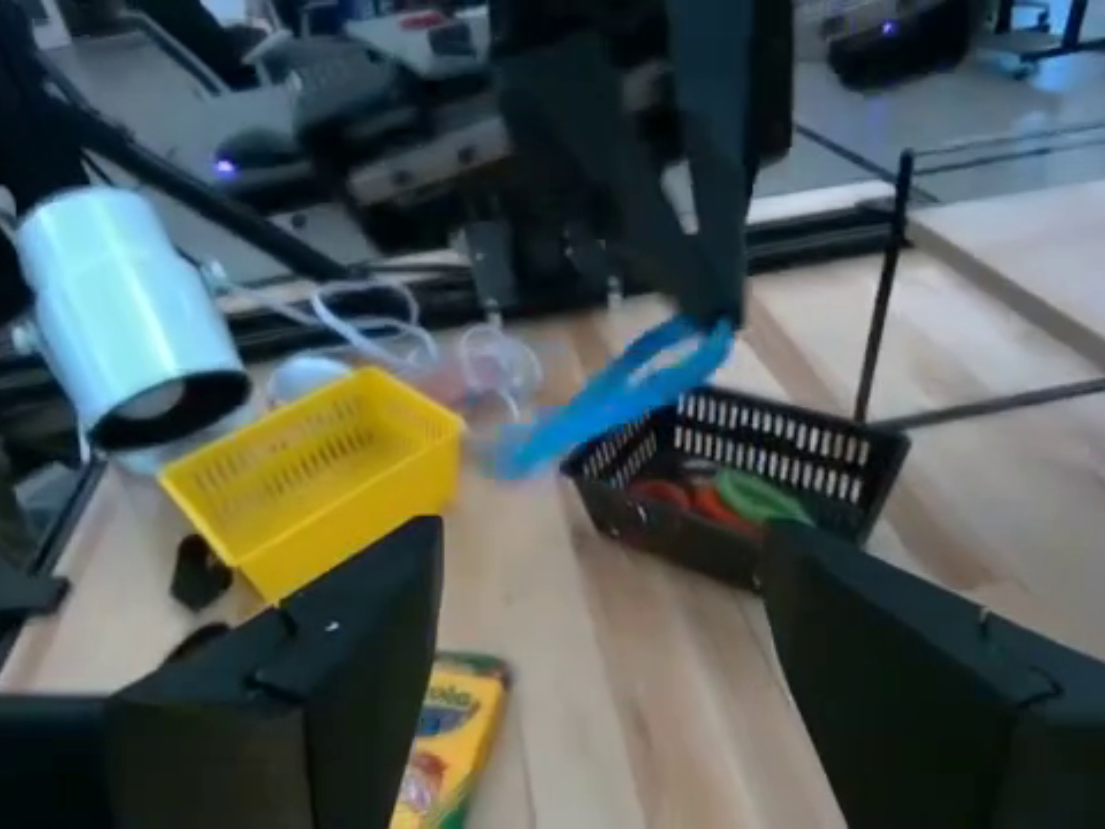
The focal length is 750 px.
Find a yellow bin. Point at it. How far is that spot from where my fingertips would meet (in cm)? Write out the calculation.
Where the fingertips would meet: at (604, 547), depth ≈ 10.9 cm
Yellow bin: at (298, 487), depth ≈ 50.4 cm
Ahead = object depth − fingertip depth = 50.4 − 10.9 = 39.5 cm
Right of the fingertips ≈ -16.9 cm
Down from the fingertips ≈ 2.6 cm
Total distance = √(ahead² + right² + down²) = √(39.5² + (-16.9)² + 2.6²) = 43.0 cm
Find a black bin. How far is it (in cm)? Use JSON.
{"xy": [832, 459], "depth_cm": 42.6}
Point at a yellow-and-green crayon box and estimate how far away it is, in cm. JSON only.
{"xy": [468, 691], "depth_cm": 35.0}
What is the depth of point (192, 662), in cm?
6.3
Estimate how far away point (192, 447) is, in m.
0.546
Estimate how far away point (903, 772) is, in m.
0.071
